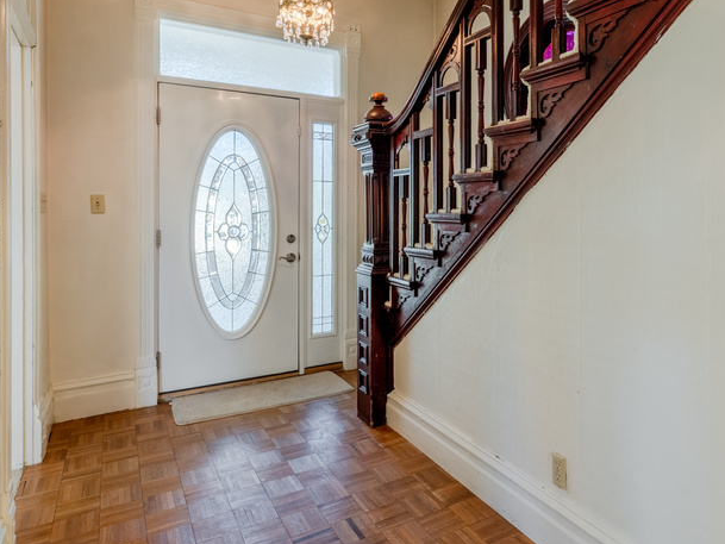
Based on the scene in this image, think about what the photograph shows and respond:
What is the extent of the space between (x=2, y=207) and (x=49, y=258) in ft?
4.84

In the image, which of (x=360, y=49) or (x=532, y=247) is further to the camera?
(x=360, y=49)

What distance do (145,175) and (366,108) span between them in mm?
1583

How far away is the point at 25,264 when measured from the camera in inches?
107

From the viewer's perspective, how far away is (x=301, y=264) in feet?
12.8

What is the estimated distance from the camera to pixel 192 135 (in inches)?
139

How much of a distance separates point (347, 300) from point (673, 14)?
3.18m

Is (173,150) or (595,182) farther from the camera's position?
(173,150)

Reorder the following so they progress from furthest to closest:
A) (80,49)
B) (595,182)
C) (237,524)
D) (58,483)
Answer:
(80,49)
(58,483)
(237,524)
(595,182)

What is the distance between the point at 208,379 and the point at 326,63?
7.71 feet

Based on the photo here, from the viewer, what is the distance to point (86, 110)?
3.26 m

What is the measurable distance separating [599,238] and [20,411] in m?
2.64

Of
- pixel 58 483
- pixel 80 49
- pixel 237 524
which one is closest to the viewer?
pixel 237 524

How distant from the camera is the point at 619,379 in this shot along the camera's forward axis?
4.71ft

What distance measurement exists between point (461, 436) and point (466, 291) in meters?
0.63

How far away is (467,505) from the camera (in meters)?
2.12

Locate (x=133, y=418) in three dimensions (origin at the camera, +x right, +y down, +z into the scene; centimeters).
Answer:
(-125, 81, 335)

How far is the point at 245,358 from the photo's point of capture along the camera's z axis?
383 cm

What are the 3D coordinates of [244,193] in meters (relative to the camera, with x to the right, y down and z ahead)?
(-0.76, -0.55, 3.71)

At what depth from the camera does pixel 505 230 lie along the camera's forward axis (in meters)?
1.88

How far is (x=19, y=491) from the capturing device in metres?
2.59

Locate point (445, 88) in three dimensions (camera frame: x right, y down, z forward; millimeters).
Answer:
(365, -789, 2160)

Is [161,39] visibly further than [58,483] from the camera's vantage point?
Yes
